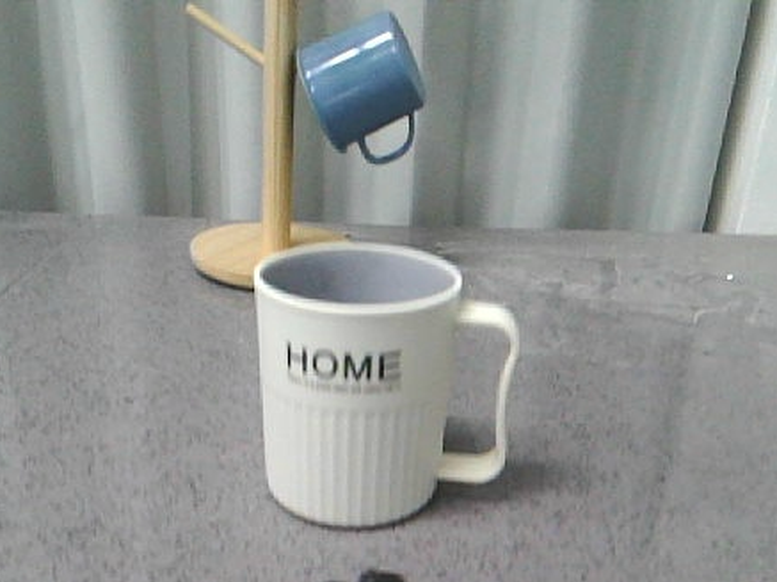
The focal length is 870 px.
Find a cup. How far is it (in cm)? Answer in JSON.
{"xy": [358, 319], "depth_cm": 31.7}
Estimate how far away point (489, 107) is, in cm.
76.0
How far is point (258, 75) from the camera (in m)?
0.73
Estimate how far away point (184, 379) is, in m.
0.48
